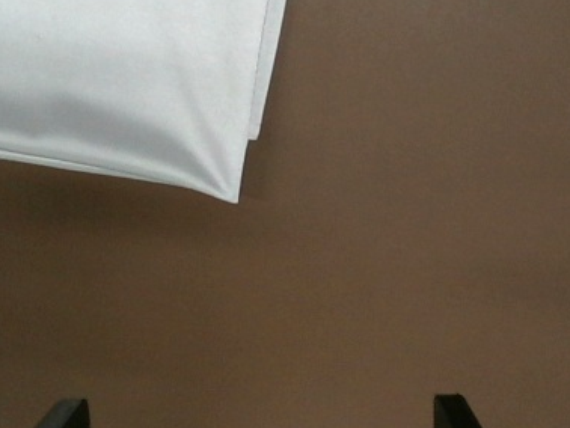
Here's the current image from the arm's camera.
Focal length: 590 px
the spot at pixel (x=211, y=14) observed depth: 13.7 inches
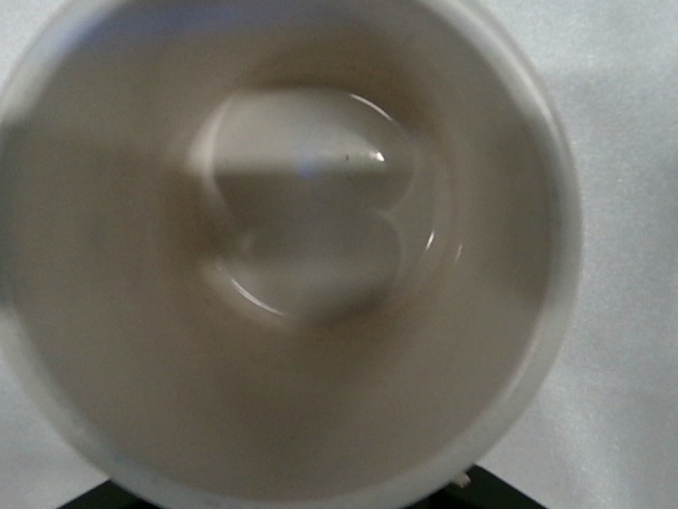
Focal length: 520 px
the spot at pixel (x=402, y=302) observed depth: 6.1 inches
